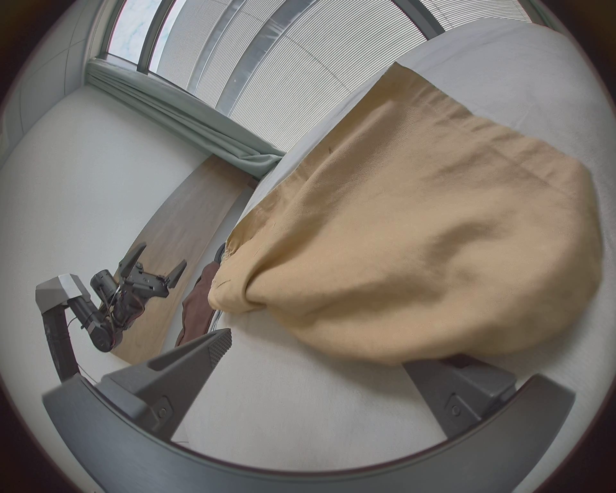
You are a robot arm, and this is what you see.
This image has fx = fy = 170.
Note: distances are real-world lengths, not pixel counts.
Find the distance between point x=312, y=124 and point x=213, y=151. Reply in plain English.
0.75 meters
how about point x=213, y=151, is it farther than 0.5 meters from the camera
Yes
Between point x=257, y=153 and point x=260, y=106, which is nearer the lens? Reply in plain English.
Point x=260, y=106 is closer.
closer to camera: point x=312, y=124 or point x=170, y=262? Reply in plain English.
Point x=170, y=262, by the look of it.
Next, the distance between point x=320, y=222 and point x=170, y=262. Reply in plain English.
Approximately 0.99 meters.
